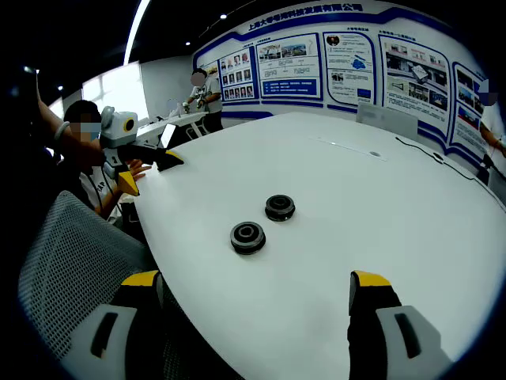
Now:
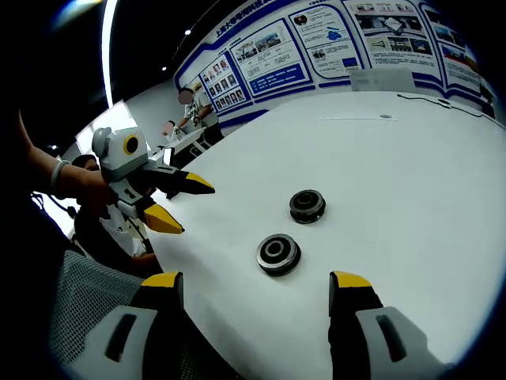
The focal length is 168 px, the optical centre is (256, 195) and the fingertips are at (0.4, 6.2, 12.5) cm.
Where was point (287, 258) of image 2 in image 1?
[254, 241]
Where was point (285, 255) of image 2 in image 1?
[253, 238]
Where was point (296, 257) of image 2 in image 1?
[261, 242]
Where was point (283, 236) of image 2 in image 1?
[255, 224]
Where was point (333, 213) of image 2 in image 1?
[300, 218]
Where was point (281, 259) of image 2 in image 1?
[249, 240]
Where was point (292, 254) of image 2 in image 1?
[259, 239]
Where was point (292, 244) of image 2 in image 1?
[261, 232]
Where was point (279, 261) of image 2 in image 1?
[247, 242]
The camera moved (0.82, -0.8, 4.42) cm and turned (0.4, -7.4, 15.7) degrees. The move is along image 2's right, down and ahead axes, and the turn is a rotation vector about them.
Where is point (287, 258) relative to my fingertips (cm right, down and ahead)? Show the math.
Match in image 1: (254, 241)
Lens distortion: too large to triangulate
Depth ~ 14.5 cm
Right of the camera ~ 2.9 cm
Down from the camera ~ 5.8 cm
Offset = (right, down, depth) - fingertips = (2.9, 5.8, 14.5) - (0.4, 6.2, 12.5) = (2.5, -0.4, 2.0) cm
Would closing now pinch that exact spot? no
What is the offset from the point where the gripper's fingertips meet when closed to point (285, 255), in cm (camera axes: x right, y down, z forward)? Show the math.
Match in image 1: (253, 238)
Lens distortion: too large to triangulate
Depth ~ 14.8 cm
Right of the camera ~ 2.7 cm
Down from the camera ~ 5.6 cm
Offset = (right, down, depth) - fingertips = (2.7, 5.6, 14.8) - (0.4, 6.2, 12.5) = (2.3, -0.6, 2.3) cm
Would closing now pinch that exact spot? no
